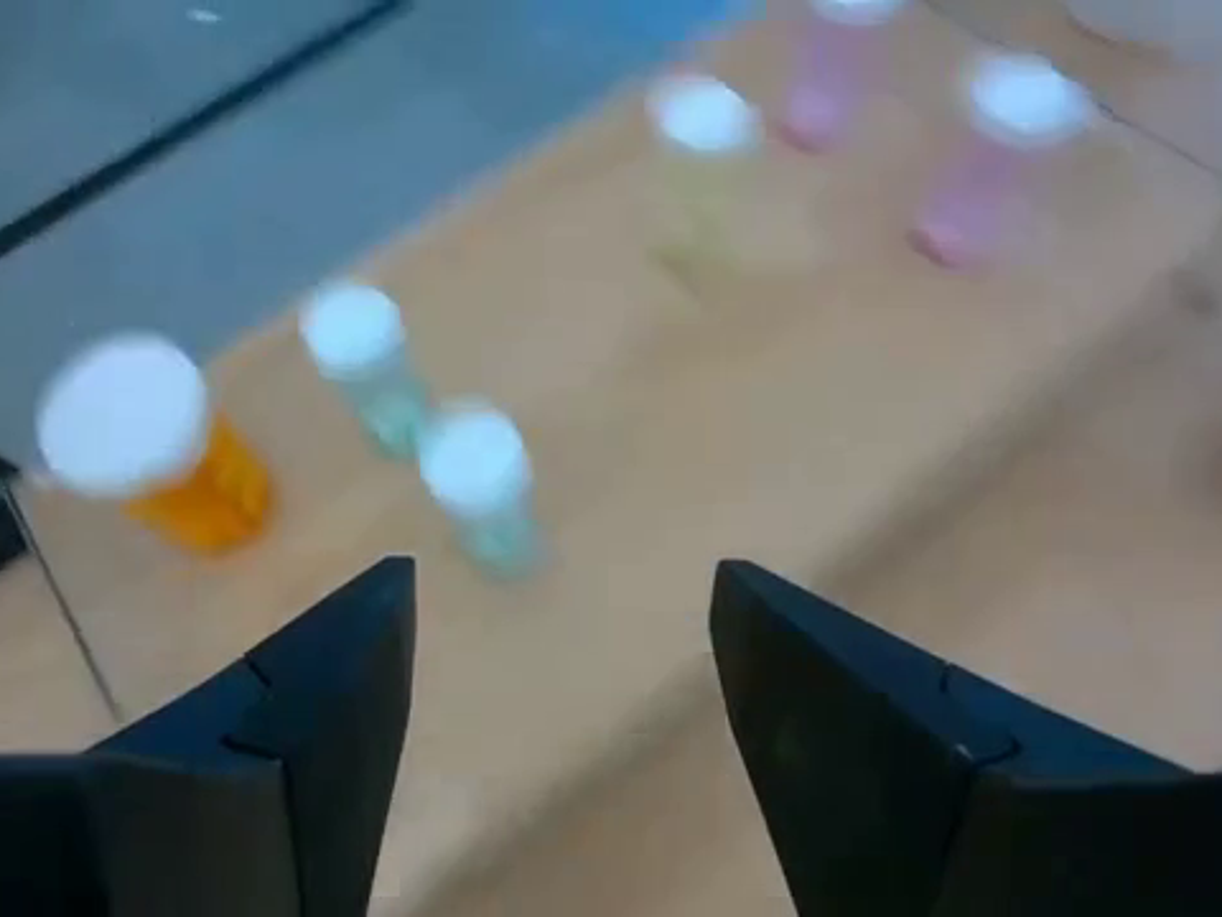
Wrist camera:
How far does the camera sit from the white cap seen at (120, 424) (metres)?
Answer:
0.218 m
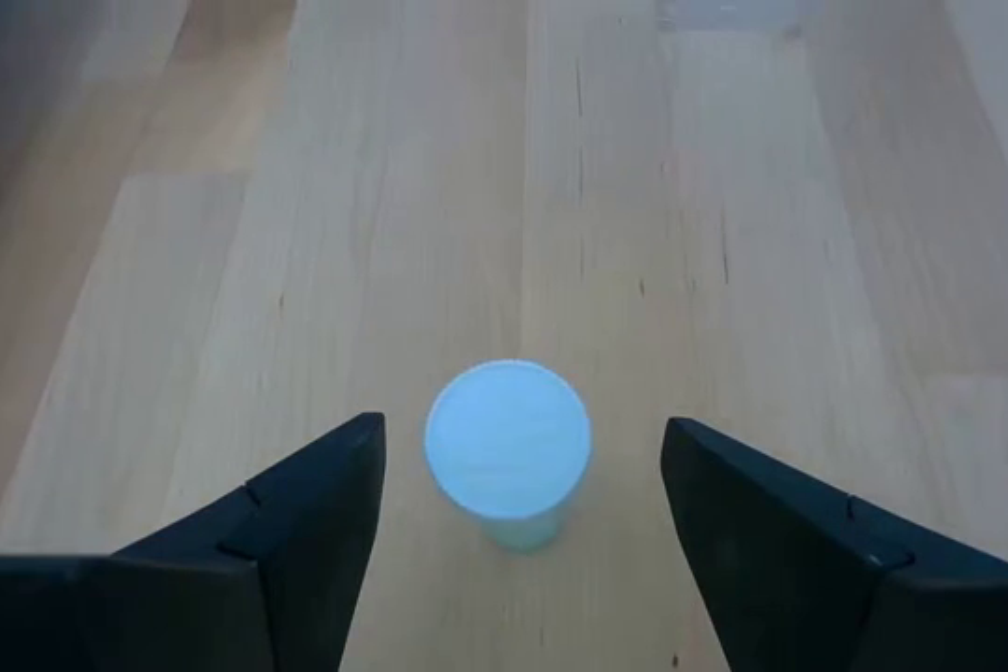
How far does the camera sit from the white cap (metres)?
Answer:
0.094 m
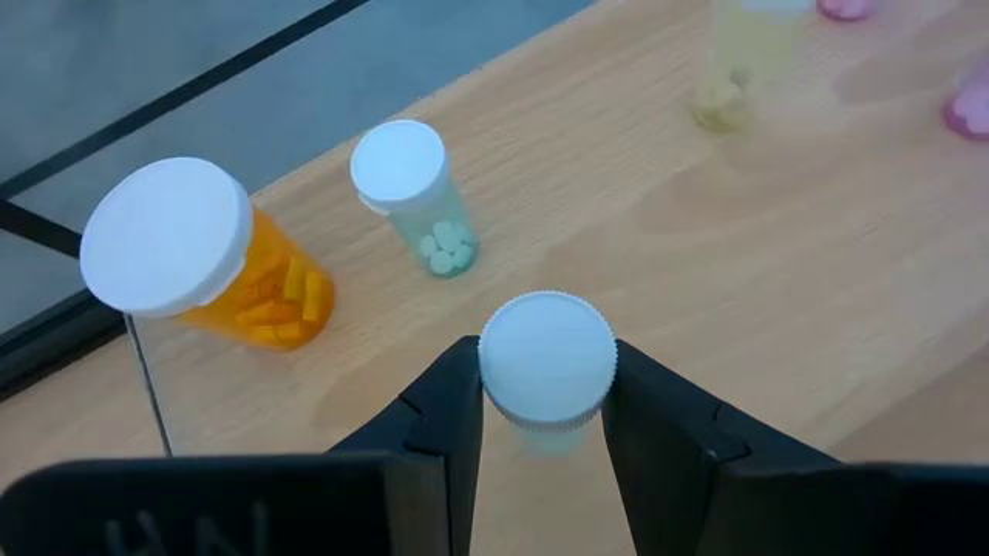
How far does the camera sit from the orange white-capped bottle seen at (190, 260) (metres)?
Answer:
0.128 m
